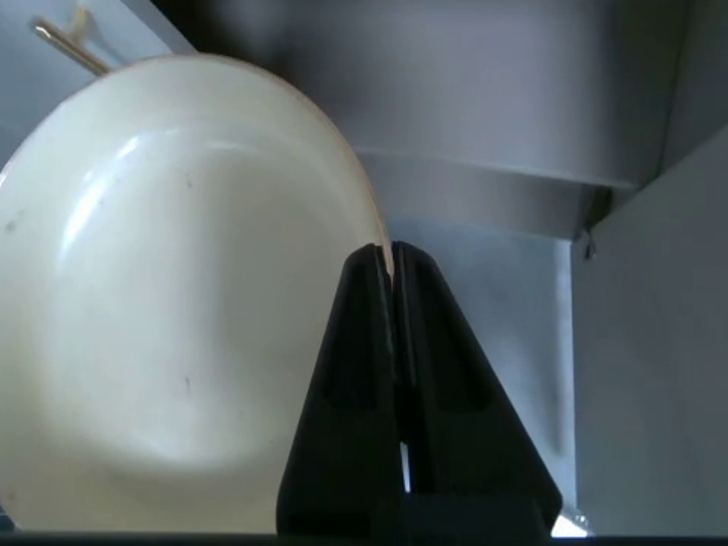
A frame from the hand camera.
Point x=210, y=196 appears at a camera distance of 0.181 meters.
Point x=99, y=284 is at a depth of 0.182 meters.
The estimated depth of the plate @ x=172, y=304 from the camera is 0.183 meters.
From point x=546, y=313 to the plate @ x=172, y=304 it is 0.798 meters.
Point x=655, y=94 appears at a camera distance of 0.494 meters.
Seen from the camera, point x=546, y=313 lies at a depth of 0.874 meters.
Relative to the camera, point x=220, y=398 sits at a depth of 0.178 meters.
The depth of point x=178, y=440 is 0.176 meters.
